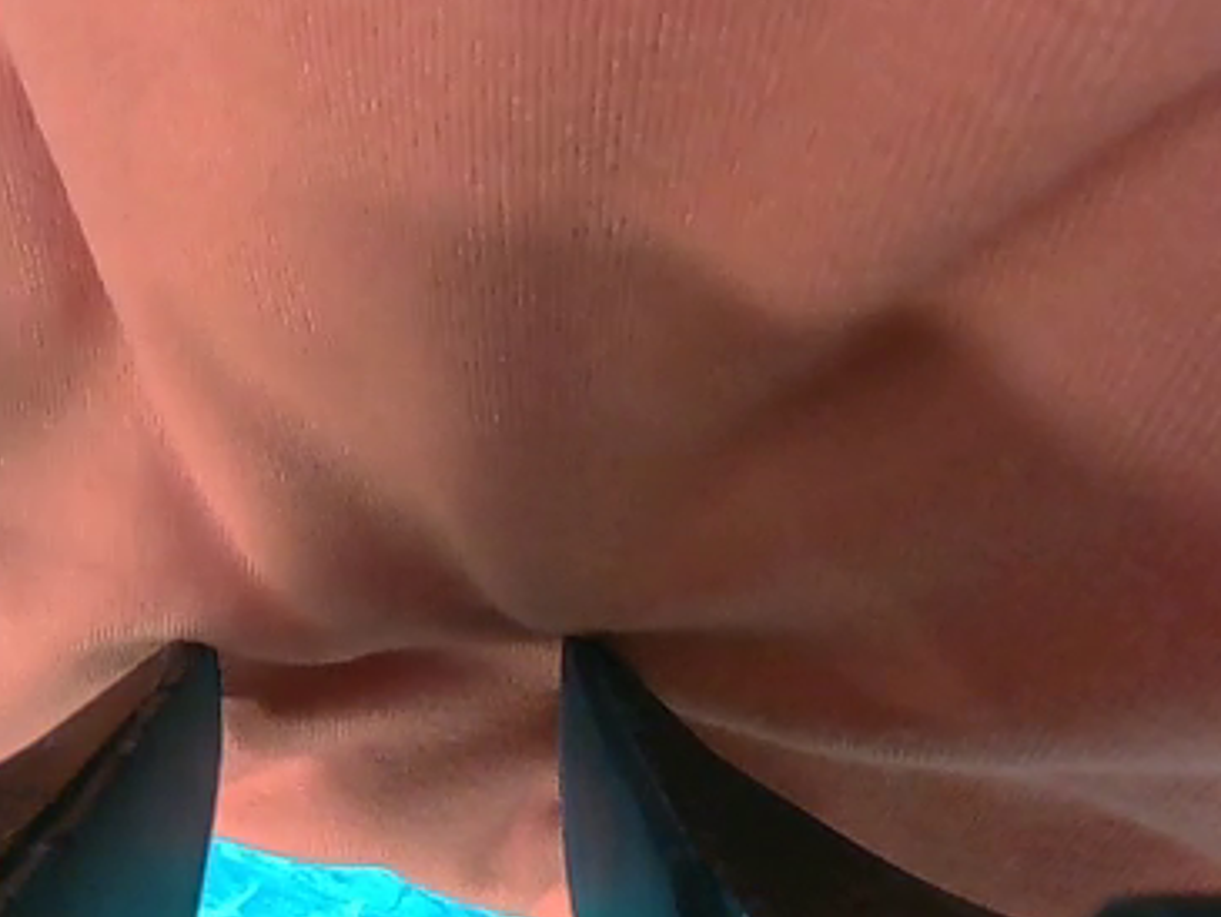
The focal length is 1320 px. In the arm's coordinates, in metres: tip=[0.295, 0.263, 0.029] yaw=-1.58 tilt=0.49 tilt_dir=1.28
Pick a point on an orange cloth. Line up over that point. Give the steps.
Orange cloth: pixel (811, 199)
Spot straight below the gripper: (387, 661)
Gap right in the picture: about 0.035 m
Gap up in the picture: about 0.066 m
Picture right, in the arm's axes = (cos(yaw), sin(yaw)) = (cos(-1.58), sin(-1.58)) = (-0.009, -1.000)
Picture up, in the arm's axes = (-sin(yaw), cos(yaw)) = (1.000, -0.009)
Move = gap right * picture right + gap up * picture up = 0.035 * (-0.009, -1.000) + 0.066 * (1.000, -0.009) = (0.066, -0.036) m
Goal = tip + move = (0.295, 0.263) + (0.066, -0.036) = (0.361, 0.227) m
Length of the move = sqrt(0.066^2 + (-0.036)^2) = 0.075 m
Already lined up (within 0.02 m)? 0.075 >= 0.02, so no
